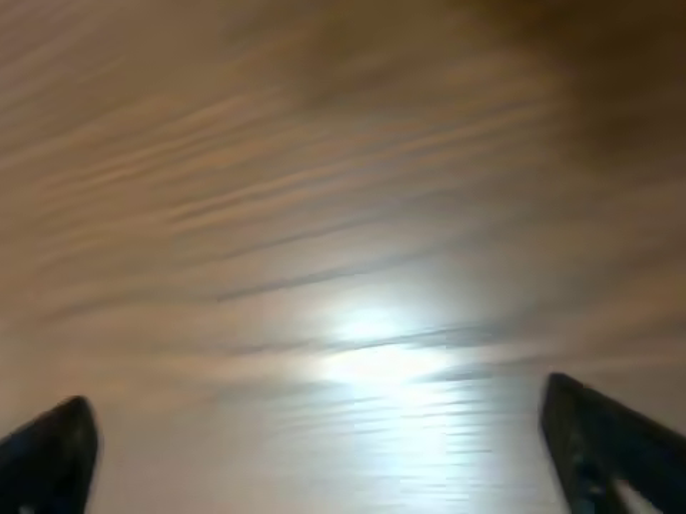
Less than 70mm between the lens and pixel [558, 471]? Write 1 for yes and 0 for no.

0

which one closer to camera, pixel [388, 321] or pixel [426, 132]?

pixel [426, 132]

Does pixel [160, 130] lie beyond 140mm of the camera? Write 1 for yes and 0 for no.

1

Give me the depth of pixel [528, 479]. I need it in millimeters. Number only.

185

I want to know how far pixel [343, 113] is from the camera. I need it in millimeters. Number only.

155

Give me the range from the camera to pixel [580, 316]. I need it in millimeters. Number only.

159

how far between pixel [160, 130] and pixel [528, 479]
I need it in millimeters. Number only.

195

